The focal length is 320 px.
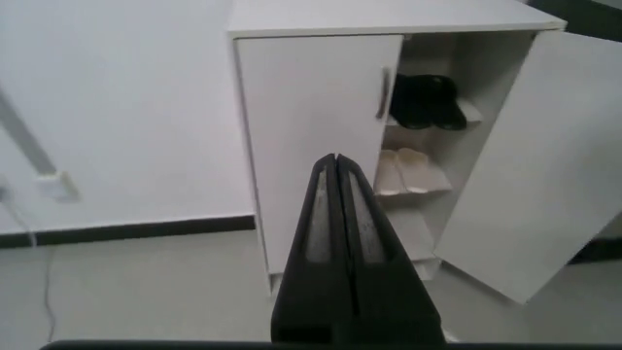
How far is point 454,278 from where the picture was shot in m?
0.93

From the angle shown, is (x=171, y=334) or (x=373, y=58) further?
(x=171, y=334)

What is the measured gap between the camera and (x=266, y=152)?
513mm

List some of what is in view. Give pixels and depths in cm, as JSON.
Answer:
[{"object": "shelved black slippers", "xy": [427, 102], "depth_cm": 61.5}]

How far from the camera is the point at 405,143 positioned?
33.44 inches

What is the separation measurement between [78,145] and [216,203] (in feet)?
1.19

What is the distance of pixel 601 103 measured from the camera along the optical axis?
456mm

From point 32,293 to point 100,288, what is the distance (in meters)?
0.18

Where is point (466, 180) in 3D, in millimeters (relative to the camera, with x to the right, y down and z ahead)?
(321, 1, 649)

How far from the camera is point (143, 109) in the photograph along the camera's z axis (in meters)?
0.71

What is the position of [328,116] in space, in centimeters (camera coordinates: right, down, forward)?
(2.9, -9.7, 48.7)

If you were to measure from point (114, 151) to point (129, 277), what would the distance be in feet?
1.21

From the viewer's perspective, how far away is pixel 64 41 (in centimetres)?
60.1

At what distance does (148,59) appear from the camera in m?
0.64

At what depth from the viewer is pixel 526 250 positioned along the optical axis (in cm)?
65.3

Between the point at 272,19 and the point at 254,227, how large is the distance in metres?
0.71

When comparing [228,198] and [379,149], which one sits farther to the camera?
[228,198]
